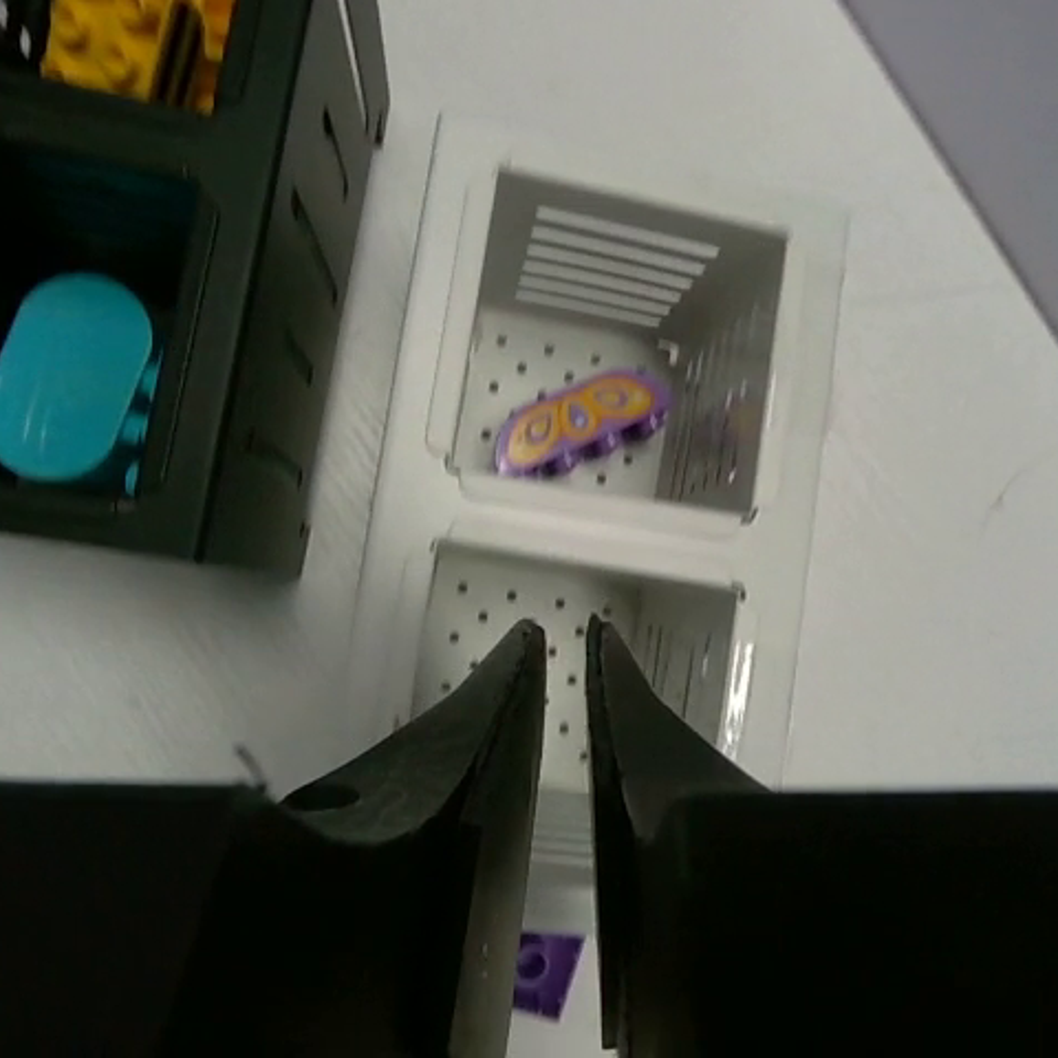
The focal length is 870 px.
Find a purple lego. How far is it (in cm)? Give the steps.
Location: (585, 419)
Opposite edges: (496, 460), (664, 388)
Apparent size = sqrt((664 - 496)^2 + (460 - 388)^2) = 183 px
Real size ≈ 6.0 cm
Depth = focal length * real size / apparent size = 870 * 6.0 / 183 = 28.5 cm
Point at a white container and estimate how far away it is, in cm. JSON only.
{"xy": [569, 265], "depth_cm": 25.7}
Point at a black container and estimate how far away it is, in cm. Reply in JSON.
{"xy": [221, 214], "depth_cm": 19.5}
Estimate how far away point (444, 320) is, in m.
0.202
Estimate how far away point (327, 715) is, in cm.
31.6
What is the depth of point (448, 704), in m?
0.104
